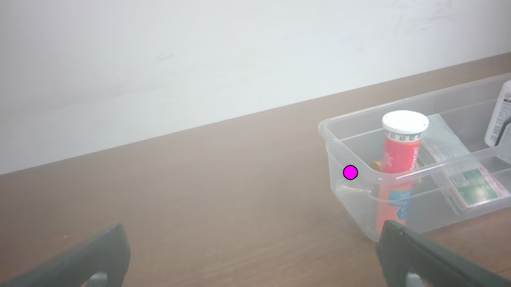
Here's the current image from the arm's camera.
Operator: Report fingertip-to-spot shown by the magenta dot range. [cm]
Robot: I estimate 20.3 cm.
